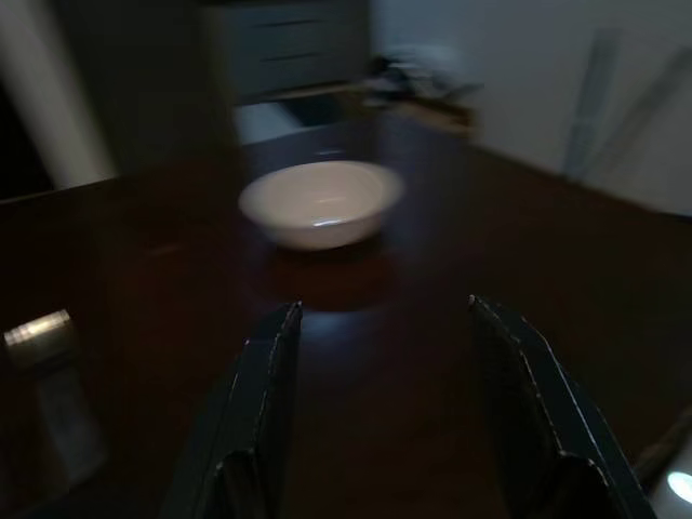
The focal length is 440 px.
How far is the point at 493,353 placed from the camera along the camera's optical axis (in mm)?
90

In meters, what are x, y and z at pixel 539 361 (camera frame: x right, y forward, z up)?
(0.035, 0.080, -0.019)

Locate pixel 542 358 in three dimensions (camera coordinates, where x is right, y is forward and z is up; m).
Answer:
(0.036, 0.081, -0.019)

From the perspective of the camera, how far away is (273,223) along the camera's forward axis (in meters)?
0.443

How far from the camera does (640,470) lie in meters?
0.254

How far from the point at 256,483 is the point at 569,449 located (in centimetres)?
4.8

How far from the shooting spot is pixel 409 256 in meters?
0.454

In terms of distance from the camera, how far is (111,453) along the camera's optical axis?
0.924ft

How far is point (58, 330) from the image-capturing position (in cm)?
38.8

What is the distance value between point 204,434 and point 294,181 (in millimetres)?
495

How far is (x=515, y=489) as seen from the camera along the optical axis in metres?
0.076

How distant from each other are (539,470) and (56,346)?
41.1 cm

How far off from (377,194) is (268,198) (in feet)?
0.423

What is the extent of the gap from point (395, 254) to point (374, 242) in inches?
1.33

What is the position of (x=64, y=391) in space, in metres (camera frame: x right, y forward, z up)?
(-0.213, 0.328, -0.101)

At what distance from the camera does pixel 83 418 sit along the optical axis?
0.306 m

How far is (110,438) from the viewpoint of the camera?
0.292 metres

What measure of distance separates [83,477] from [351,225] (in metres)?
0.289
